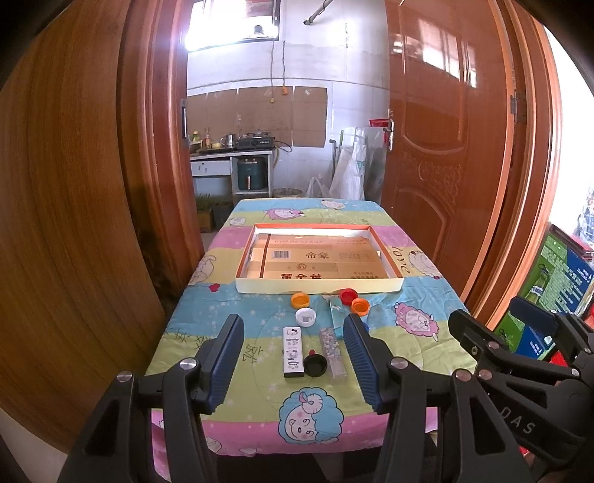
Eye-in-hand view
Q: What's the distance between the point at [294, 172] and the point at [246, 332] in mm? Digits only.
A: 2132
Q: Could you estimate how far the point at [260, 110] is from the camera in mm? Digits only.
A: 1906
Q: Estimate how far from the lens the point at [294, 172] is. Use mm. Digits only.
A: 2201
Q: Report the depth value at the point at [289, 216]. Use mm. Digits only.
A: 700
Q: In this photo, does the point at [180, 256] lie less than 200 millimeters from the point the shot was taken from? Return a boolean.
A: false
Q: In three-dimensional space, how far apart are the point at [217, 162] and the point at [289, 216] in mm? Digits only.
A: 1350
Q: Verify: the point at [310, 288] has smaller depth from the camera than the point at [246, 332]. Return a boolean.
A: false
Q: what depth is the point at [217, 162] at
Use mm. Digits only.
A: 1691
